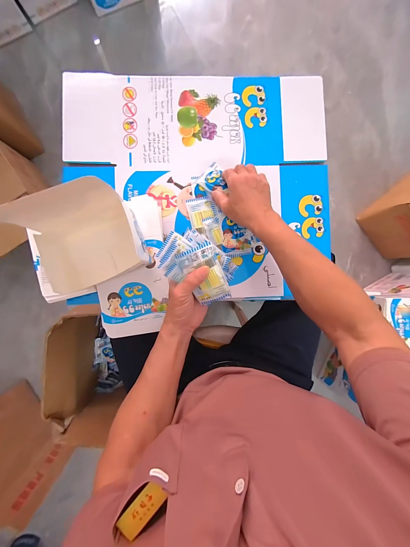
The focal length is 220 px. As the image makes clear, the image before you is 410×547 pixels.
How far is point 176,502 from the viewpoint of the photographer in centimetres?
20.0

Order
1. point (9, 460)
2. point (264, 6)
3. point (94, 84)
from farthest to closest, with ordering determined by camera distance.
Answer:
point (264, 6), point (9, 460), point (94, 84)

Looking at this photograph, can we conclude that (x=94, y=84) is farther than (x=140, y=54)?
No

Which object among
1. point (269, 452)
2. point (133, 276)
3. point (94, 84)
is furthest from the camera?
point (94, 84)

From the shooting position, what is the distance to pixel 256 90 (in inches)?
19.29

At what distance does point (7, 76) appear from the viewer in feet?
3.166

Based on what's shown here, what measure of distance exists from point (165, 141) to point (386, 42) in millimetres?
1372

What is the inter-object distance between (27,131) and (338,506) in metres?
1.303

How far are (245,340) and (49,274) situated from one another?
448mm

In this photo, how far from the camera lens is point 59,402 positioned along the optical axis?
2.158 ft

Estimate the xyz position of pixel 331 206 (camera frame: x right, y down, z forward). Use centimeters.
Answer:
(62.8, -32.9, 107.2)

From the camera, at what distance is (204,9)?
0.957m

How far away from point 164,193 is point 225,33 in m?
1.029

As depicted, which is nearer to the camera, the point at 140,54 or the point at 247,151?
the point at 247,151

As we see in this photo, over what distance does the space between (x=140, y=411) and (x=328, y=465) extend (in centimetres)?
24.8

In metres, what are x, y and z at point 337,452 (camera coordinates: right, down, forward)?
(0.133, 0.180, 0.219)

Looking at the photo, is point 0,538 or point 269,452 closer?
point 269,452

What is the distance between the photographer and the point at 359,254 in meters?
1.079

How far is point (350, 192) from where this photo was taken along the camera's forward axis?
1048mm

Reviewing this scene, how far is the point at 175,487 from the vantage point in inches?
8.32

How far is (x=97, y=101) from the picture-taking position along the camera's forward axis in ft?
1.536

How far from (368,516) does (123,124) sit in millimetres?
668

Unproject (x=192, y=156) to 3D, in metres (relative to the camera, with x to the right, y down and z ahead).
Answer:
(-0.027, -0.259, 0.479)
